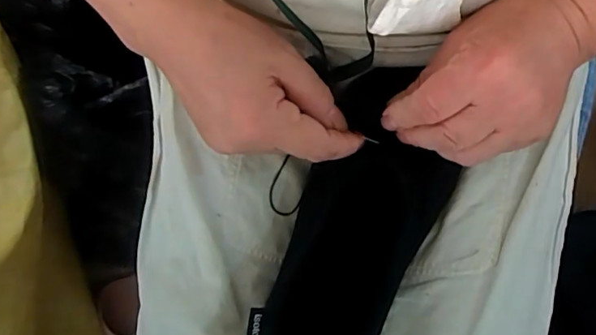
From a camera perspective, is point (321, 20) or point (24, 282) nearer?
point (321, 20)

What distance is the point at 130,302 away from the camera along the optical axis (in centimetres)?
75.5

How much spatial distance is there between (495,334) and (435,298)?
44mm

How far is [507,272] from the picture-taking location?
1.024ft

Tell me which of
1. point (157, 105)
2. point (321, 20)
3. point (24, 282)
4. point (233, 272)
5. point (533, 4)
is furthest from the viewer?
point (24, 282)

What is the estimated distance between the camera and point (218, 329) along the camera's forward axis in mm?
323

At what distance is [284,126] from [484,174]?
15.0 cm

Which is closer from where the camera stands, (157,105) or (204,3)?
(204,3)

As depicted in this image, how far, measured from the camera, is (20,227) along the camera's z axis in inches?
20.60

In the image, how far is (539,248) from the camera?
0.33 m

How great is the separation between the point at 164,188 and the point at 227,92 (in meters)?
0.14

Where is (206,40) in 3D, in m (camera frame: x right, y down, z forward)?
(-0.047, -0.067, 0.278)

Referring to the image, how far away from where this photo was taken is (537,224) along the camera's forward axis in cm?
32.4

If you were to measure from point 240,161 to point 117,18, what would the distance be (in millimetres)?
118

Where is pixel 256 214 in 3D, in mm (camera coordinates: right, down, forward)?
(-28, 34, 354)

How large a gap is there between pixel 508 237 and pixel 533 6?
14.9 centimetres

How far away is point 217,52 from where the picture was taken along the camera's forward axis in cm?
27.6

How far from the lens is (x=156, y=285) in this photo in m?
0.36

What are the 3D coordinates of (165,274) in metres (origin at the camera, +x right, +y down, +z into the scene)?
(-0.092, 0.076, 0.361)

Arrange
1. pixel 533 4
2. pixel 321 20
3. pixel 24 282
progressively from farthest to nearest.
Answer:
1. pixel 24 282
2. pixel 321 20
3. pixel 533 4

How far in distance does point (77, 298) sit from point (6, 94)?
27.1cm

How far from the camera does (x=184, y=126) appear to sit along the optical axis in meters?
0.38

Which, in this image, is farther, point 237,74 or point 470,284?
point 470,284
